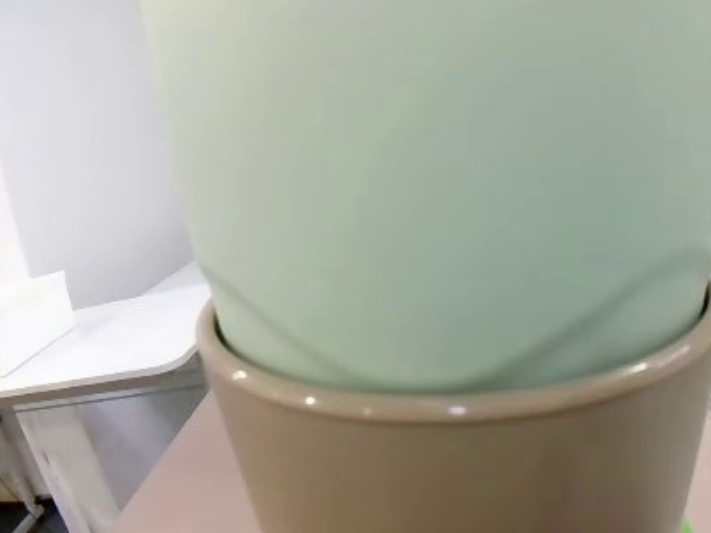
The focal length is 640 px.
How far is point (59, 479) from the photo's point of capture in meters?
1.52

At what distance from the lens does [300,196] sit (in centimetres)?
6.4

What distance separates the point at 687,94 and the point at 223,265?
0.06 m

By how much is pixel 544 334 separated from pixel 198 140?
42mm

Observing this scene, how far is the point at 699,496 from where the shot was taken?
17.66 inches

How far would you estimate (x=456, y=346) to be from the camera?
0.06 m

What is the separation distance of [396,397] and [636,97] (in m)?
0.04

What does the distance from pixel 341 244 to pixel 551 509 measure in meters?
0.04

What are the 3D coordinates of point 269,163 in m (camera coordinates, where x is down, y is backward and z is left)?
(-0.010, -0.064, 0.009)

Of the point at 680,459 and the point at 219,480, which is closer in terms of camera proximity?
the point at 680,459

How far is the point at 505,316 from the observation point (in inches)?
2.48

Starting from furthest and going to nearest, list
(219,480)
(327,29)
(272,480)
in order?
1. (219,480)
2. (272,480)
3. (327,29)

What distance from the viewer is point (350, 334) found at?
0.218ft

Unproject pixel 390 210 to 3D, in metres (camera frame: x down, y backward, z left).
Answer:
(-0.005, -0.062, -0.003)

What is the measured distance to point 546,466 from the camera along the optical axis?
6.4cm

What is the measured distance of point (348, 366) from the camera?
6.8 cm

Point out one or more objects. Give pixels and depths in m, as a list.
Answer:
- mint cup (440, 131): 0.058 m

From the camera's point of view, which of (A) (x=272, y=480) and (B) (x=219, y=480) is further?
(B) (x=219, y=480)
